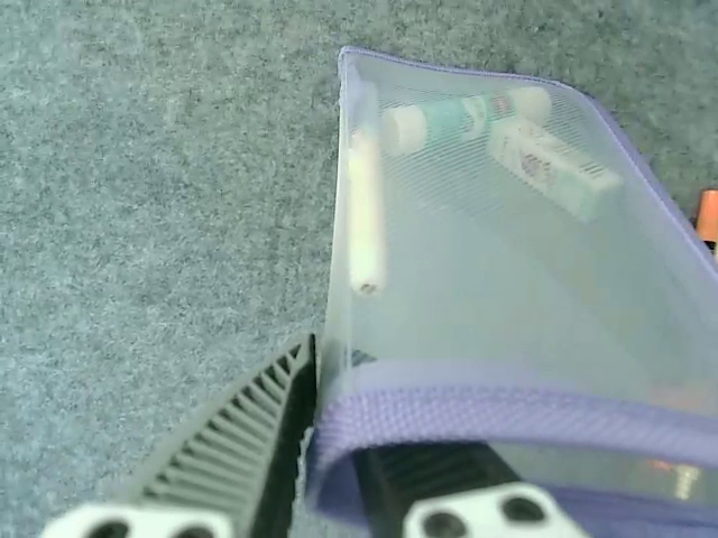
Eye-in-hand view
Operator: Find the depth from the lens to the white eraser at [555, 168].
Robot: About 8 in from the camera.
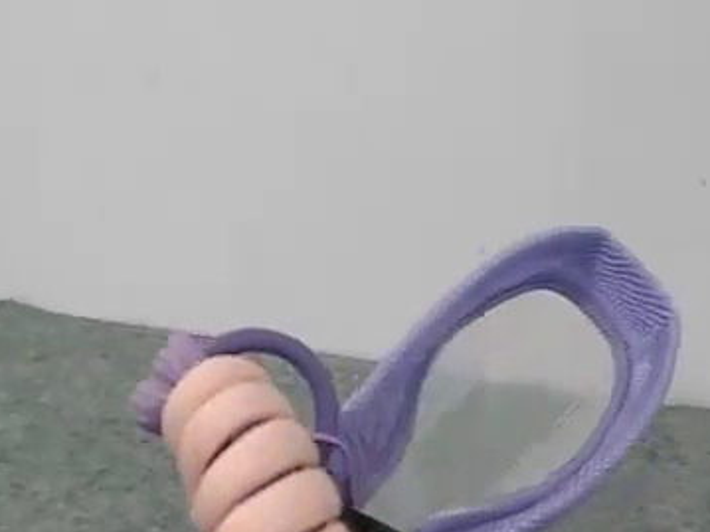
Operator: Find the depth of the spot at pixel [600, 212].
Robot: About 18 in from the camera.
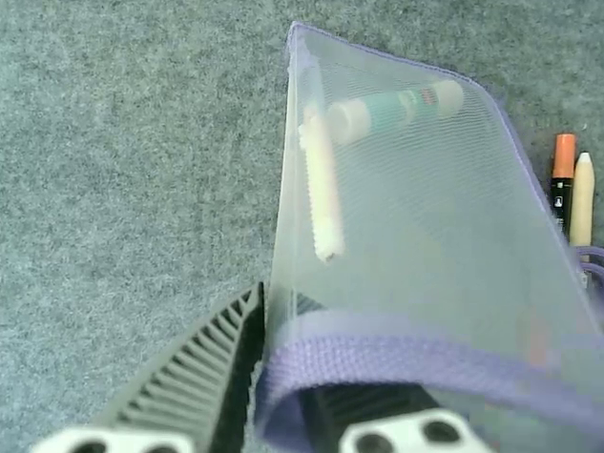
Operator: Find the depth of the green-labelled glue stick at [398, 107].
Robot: About 9 in from the camera.
